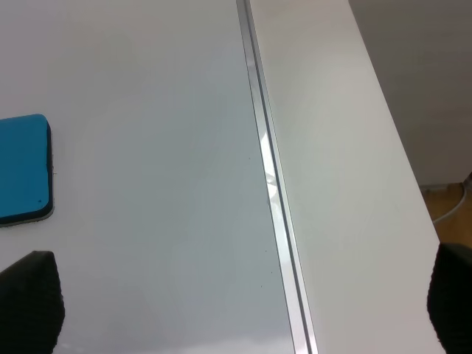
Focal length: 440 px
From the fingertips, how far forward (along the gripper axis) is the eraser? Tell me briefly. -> 28.3 cm or so.
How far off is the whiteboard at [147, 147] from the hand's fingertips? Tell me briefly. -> Looks like 33.8 cm.
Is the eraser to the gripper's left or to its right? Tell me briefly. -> My answer: left.
